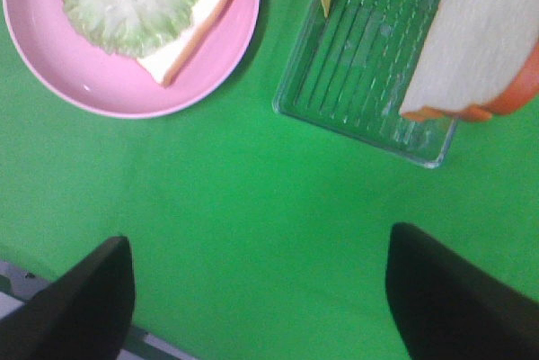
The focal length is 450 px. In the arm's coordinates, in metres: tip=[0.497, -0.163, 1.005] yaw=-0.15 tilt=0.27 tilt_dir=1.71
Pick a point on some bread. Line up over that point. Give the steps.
Bread: pixel (478, 65)
Where the gripper would land: (268, 149)
Error right in the picture ≈ 0.133 m
Error up in the picture ≈ 0.066 m
Picture right, in the arm's axes = (cos(yaw), sin(yaw)) = (cos(-0.15), sin(-0.15)) = (0.989, -0.149)
Picture up, in the arm's axes = (-sin(yaw), cos(yaw)) = (0.149, 0.989)
Move = error right * picture right + error up * picture up = 0.133 * (0.989, -0.149) + 0.066 * (0.149, 0.989) = (0.141, 0.045) m
Goal = tip + move = (0.497, -0.163) + (0.141, 0.045) = (0.638, -0.118) m
Length of the move = sqrt(0.141^2 + 0.045^2) = 0.148 m
Lined up before the move (within 0.02 m)? 0.148 >= 0.02, so no
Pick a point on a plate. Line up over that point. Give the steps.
Plate: pixel (104, 85)
Where the gripper would land: (268, 149)
Error right in the picture ≈ -0.141 m
Error up in the picture ≈ 0.054 m
Picture right, in the arm's axes = (cos(yaw), sin(yaw)) = (cos(-0.15), sin(-0.15)) = (0.989, -0.149)
Picture up, in the arm's axes = (-sin(yaw), cos(yaw)) = (0.149, 0.989)
Move = error right * picture right + error up * picture up = -0.141 * (0.989, -0.149) + 0.054 * (0.149, 0.989) = (-0.131, 0.074) m
Goal = tip + move = (0.497, -0.163) + (-0.131, 0.074) = (0.366, -0.089) m
Length of the move = sqrt((-0.131)^2 + 0.074^2) = 0.150 m
Lined up before the move (within 0.02 m)? 0.150 >= 0.02, so no
